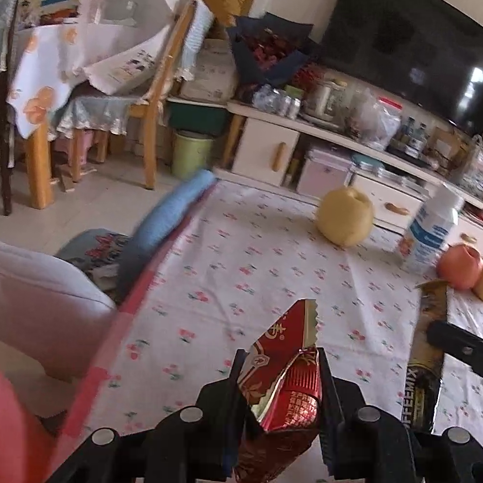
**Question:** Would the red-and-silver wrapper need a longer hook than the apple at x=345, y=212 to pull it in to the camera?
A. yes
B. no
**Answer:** B.

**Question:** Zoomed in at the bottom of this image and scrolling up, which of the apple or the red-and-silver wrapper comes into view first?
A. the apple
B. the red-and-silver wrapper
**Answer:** B.

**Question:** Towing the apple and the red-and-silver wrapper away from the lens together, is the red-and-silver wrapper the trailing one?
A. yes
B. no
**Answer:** A.

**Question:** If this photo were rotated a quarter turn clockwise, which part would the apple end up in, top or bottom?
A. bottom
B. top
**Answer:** A.

